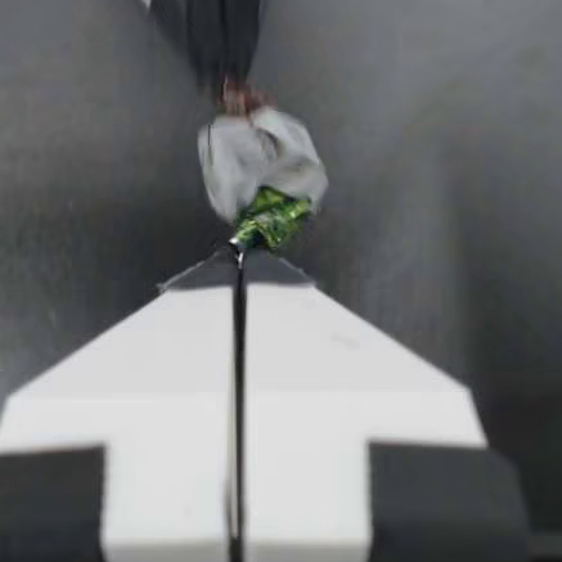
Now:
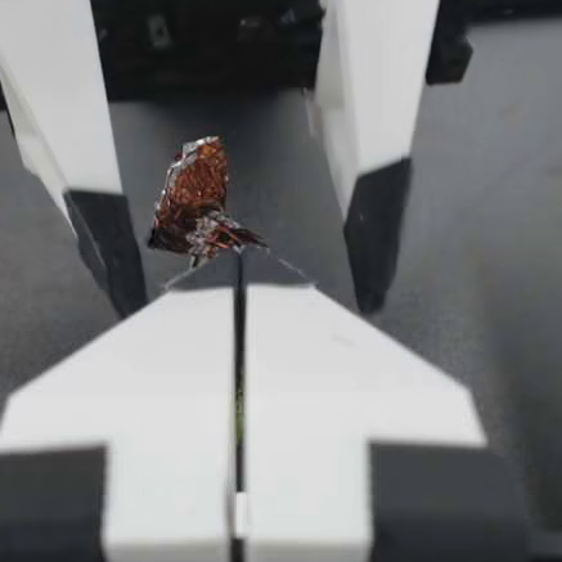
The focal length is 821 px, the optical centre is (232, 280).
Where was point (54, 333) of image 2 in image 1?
[28, 198]
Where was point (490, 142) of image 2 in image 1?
[467, 22]
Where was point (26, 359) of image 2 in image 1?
[0, 222]
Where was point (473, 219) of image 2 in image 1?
[443, 102]
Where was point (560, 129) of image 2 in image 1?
[536, 12]
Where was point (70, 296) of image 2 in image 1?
[43, 161]
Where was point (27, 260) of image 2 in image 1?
out of view
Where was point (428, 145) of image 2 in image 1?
[405, 22]
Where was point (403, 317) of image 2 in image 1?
[368, 197]
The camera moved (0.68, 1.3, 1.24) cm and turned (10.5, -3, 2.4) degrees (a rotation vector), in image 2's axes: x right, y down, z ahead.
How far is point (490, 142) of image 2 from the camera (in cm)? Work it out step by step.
Same point in image 1: (467, 22)
Lens distortion: small
Corrected for the turn = (467, 22) rotated by (-10.5, 3, -2.4) degrees = (496, 167)
Shift in y = 167 - 142 = 25 px
Pixels from centre = 167 - 280 = -113 px
Depth = (focal length × move down - pixels from centre × move ahead) / shift = (821 × 1.3 - (-113) × 1.24) / 25 = (1067.3 - (-140.12)) / 25 = 1207.42 / 25 = 48.3 cm
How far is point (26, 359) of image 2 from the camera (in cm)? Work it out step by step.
Same point in image 1: (0, 222)
Lens distortion: small
Corrected for the turn = (0, 222) rotated by (-10.5, 3, -2.4) degrees = (46, 382)
Shift in y = 382 - 359 = 23 px
Pixels from centre = 382 - 280 = 102 px
Depth = (focal length × move down - pixels from centre × move ahead) / shift = (821 × 1.3 - 102 × 1.24) / 23 = (1067.3 - 126.48) / 23 = 940.82 / 23 = 40.9 cm
